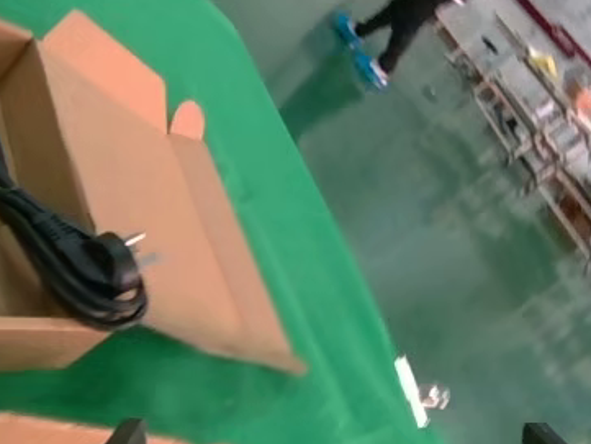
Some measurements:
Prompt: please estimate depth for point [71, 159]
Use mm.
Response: 435

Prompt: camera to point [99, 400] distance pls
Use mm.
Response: 398

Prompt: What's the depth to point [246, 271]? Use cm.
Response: 58.5

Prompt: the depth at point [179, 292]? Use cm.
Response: 45.5

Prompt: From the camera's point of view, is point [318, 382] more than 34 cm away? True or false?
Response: True.

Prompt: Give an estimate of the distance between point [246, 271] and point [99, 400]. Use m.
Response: 0.211

